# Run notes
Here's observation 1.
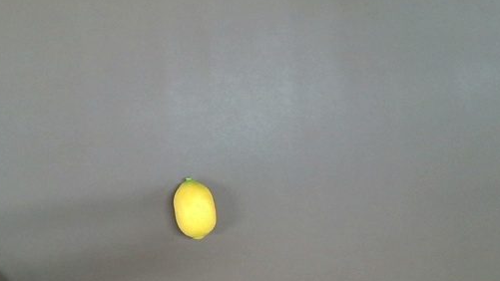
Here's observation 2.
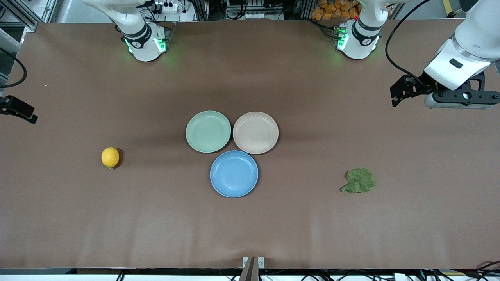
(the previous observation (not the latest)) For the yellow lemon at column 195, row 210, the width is 6.0 cm.
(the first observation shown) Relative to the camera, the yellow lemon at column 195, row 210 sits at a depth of 54.6 cm.
